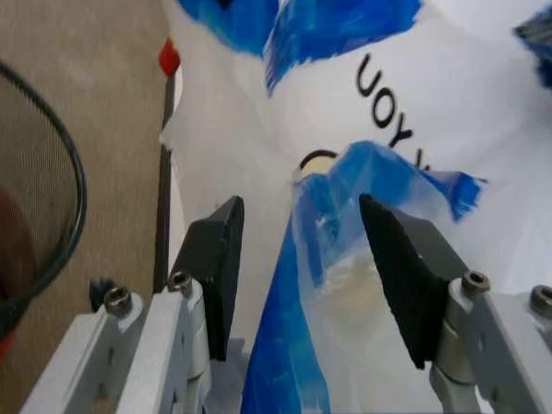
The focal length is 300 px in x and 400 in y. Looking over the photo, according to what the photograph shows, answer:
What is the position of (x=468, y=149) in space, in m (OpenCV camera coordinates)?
(0.158, -0.036, 0.248)

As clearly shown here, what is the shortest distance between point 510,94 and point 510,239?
0.287ft

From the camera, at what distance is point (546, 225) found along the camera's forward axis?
199mm

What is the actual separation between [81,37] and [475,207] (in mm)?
928

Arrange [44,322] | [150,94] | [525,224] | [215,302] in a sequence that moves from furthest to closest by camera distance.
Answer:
[150,94] → [44,322] → [525,224] → [215,302]

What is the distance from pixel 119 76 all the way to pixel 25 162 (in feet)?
1.859

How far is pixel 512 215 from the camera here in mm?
214

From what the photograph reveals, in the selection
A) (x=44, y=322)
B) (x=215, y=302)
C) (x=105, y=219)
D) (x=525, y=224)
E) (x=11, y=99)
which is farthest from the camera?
(x=105, y=219)

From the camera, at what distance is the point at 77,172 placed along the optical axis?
31.6cm

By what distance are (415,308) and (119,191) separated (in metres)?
0.689

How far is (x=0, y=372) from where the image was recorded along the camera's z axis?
0.394 m

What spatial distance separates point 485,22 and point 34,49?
32.71 inches

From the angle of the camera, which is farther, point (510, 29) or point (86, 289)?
point (86, 289)

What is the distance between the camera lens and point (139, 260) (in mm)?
624

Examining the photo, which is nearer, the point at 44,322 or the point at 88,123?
the point at 44,322

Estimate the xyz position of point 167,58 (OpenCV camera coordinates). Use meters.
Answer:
(-0.359, -0.367, 0.994)

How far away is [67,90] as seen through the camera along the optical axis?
0.678 m

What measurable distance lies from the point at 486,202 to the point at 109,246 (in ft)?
1.997

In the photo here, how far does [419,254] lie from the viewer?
9.6cm

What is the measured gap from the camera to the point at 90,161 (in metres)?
0.641

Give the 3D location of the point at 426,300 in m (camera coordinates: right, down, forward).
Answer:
(0.045, 0.021, 0.091)

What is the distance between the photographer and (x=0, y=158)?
0.337m

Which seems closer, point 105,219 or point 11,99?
point 11,99
